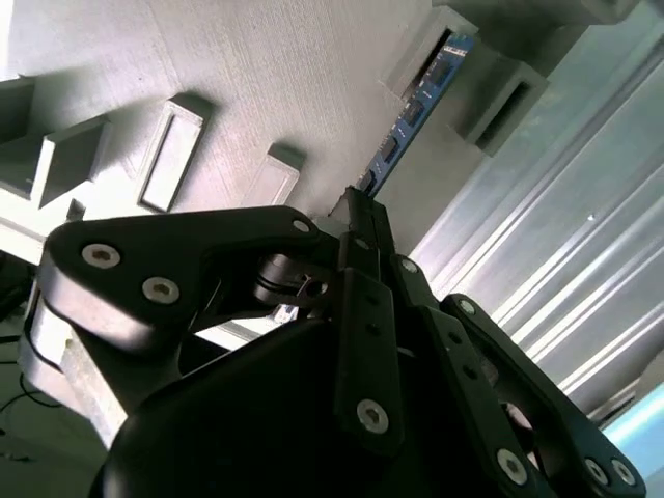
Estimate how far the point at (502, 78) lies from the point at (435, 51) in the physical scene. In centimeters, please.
About 3 cm apart.

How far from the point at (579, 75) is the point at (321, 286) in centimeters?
Around 16 cm.

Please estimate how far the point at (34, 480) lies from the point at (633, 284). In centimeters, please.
Roughly 204 cm in a straight line.

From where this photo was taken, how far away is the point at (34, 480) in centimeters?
Its depth is about 154 cm.

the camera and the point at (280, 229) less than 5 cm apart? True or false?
false

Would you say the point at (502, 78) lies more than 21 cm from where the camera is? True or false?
false

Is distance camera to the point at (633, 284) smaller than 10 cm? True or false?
false

